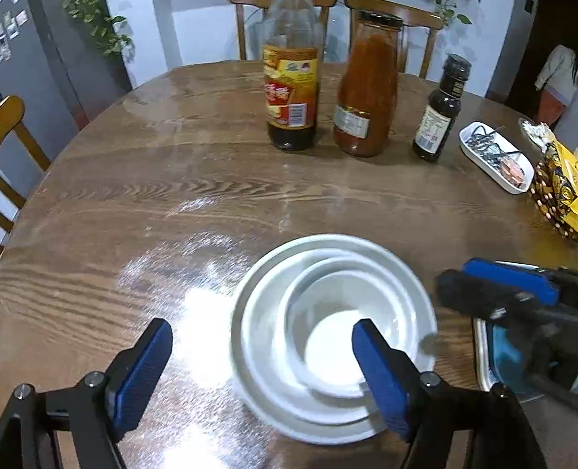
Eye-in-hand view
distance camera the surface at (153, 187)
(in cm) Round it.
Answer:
30 centimetres
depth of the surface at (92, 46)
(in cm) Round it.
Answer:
75 centimetres
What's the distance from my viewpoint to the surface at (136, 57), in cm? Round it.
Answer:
98 centimetres
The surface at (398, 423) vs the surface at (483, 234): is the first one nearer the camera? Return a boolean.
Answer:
true
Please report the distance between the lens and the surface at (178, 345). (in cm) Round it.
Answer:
20 centimetres
